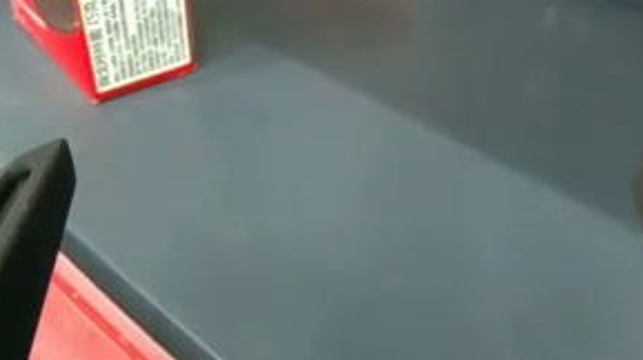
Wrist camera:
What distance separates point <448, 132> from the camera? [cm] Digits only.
30.7

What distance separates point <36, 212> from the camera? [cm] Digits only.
10.6

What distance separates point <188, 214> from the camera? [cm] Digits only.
26.7

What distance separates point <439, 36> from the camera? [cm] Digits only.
37.0

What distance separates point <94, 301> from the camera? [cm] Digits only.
23.7

